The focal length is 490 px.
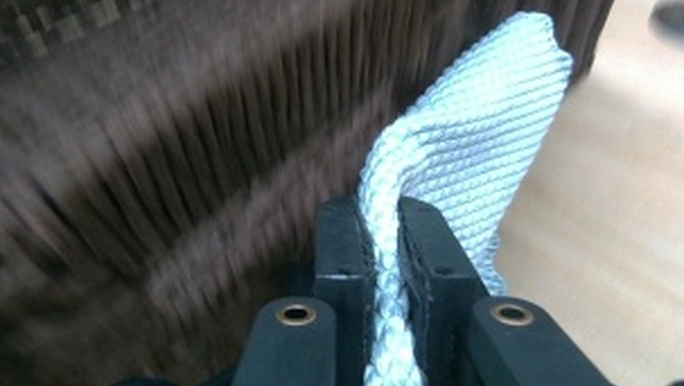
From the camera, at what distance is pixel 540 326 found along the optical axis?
6.8 cm

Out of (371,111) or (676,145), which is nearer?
(371,111)

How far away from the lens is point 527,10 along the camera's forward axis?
6.68 inches

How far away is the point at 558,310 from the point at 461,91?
93mm

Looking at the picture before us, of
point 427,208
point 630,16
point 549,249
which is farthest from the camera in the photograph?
point 630,16

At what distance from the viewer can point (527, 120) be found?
0.146 m

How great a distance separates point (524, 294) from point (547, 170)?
6.4 centimetres

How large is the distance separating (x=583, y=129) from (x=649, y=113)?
3.3 cm

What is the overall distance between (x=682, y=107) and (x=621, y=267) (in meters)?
0.101

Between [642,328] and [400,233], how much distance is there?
124mm

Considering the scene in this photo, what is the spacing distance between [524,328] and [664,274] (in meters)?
0.149

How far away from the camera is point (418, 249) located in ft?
0.281

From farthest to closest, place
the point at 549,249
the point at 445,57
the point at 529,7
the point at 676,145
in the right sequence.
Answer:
the point at 676,145 > the point at 549,249 > the point at 529,7 > the point at 445,57

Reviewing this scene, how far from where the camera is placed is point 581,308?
17.6cm

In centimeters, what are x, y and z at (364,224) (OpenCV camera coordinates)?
(0.5, 0.7, 10.4)

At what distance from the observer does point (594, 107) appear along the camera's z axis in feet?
0.786

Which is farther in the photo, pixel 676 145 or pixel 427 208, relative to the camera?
pixel 676 145

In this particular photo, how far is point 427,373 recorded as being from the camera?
80 millimetres

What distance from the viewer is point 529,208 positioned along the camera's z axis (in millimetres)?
205

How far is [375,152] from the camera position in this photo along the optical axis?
122mm

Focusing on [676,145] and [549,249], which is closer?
[549,249]

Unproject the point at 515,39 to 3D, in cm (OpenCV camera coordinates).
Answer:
(5.4, -4.8, 15.5)

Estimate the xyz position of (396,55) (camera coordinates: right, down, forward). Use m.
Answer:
(0.014, -0.036, 0.130)
